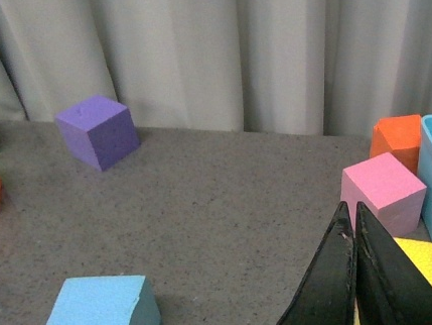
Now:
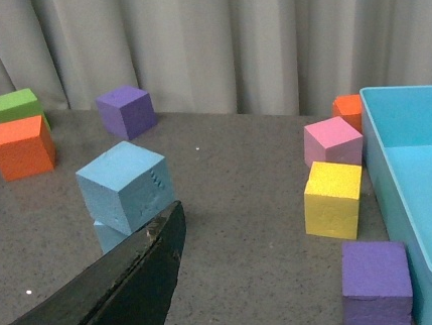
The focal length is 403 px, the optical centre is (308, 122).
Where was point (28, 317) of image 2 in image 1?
on the gripper
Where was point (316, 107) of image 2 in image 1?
[345, 122]
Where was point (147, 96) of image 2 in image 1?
[126, 112]
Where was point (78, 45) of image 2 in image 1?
[30, 42]
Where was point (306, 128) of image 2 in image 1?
[345, 171]
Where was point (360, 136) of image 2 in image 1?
[422, 187]
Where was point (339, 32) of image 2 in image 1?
[382, 31]
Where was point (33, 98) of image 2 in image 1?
out of view
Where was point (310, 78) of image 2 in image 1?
[338, 87]
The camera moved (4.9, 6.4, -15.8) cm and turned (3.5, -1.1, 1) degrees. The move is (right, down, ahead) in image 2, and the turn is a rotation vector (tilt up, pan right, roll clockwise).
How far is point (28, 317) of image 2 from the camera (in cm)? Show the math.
In image 1: it moves with the camera, so can't triangulate
Depth by eye ~ 6.4 cm
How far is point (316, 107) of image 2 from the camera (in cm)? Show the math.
In image 1: (345, 122)
Lens distortion: small
Corrected for the turn = (345, 122) rotated by (-3.5, 1.1, -1) degrees = (353, 146)
Disparity in y = 146 - 107 = 39 px
Pixels from centre = 146 - 122 = 24 px
Depth = (focal length * move down - pixels from centre * move ahead) / disparity = (403 * 6.4 - 24 * (-15.8)) / 39 = (2579.2 - (-379.2)) / 39 = 2958.4 / 39 = 75.9 cm
